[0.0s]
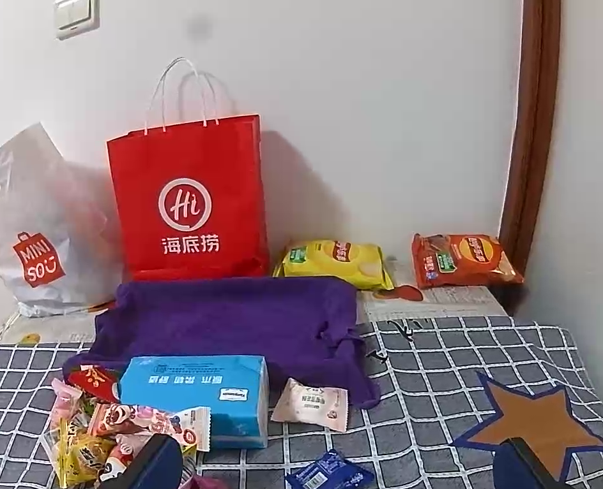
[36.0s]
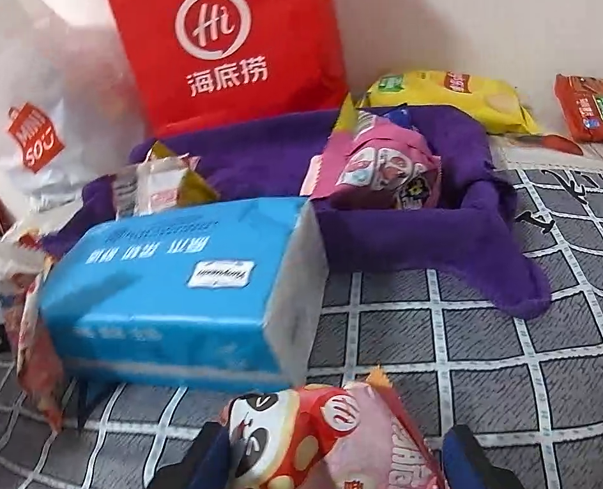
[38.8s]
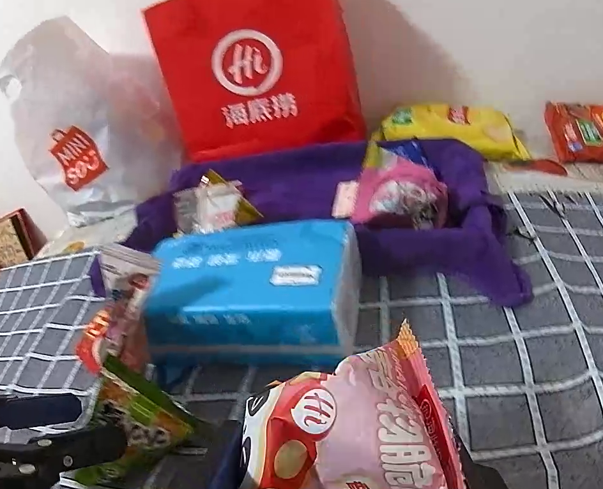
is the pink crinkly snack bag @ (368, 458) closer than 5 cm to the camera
nope
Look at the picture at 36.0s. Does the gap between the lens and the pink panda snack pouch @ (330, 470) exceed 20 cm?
nope
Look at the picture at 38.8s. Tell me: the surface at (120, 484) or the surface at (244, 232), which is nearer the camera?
the surface at (120, 484)
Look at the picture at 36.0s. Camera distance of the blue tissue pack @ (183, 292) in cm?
15.4 cm
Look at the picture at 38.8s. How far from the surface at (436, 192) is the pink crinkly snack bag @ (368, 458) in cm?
24.1 cm
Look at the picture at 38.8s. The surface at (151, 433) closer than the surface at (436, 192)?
yep
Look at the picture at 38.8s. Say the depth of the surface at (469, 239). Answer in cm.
25.4 cm
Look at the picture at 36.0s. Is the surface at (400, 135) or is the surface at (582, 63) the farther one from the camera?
the surface at (582, 63)
